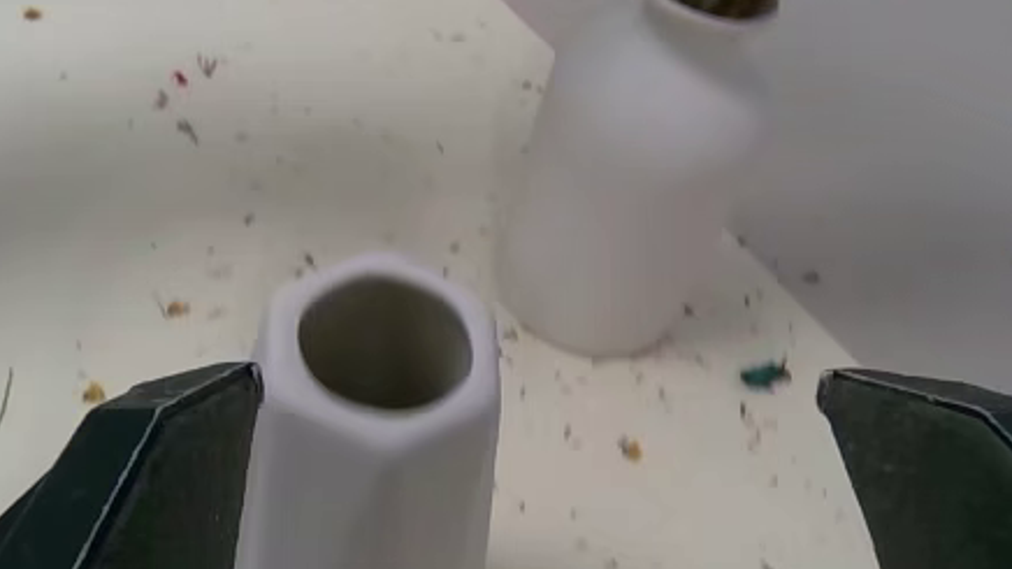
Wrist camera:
[request] xyz of the rounded bottle-shaped white vase relative to the camera, in centimetres, axes x forward, y left, z up.
[reply] 28.1, -5.5, 5.9
